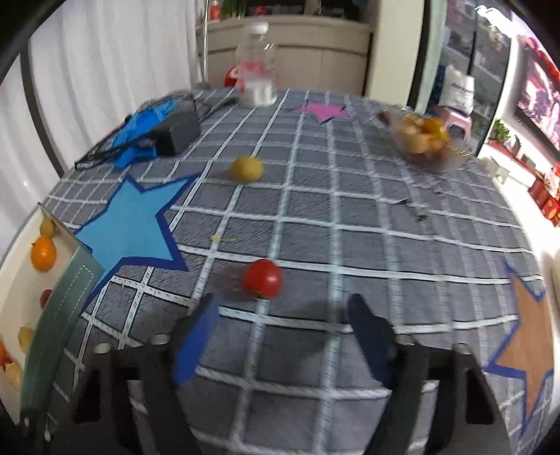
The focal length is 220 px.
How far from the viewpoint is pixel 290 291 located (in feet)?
0.423

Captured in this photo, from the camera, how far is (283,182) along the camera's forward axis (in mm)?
193

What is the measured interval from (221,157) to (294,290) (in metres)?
0.170

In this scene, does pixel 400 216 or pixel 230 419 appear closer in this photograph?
pixel 230 419

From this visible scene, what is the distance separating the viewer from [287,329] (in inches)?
4.52

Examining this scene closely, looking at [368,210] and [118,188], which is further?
[118,188]

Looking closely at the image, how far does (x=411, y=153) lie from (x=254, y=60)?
0.928ft

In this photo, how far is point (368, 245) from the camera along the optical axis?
0.493ft

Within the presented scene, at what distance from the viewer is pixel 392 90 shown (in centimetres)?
97.1

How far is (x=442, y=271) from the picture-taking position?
0.134 metres

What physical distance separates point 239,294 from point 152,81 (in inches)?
51.23

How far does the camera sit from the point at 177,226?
0.525 ft

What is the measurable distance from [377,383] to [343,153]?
0.738 feet

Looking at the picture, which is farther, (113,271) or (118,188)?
(118,188)

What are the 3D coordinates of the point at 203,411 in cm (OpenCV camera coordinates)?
(-4.2, 9.3, 8.3)

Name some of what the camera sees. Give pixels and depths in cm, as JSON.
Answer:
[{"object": "red tomato", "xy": [263, 278], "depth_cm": 11.7}, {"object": "yellow fruit", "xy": [247, 169], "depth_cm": 18.0}]

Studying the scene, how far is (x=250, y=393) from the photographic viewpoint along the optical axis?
0.092 m

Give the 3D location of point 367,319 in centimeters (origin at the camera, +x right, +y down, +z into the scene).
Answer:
(3.7, 3.5, 8.4)
